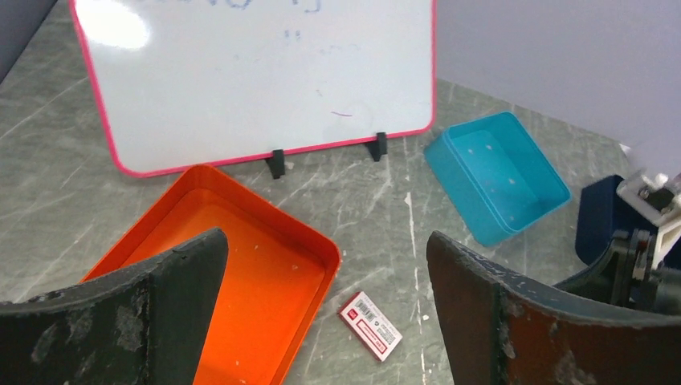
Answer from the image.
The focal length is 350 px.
To grasp the small red-and-white box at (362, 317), the jaws have to slide right.
The distance separating the orange tray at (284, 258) from the fingertips is 10.3 inches.
Only counting the approach direction, the small red-and-white box is forward of the fingertip plane by 2.2 inches.
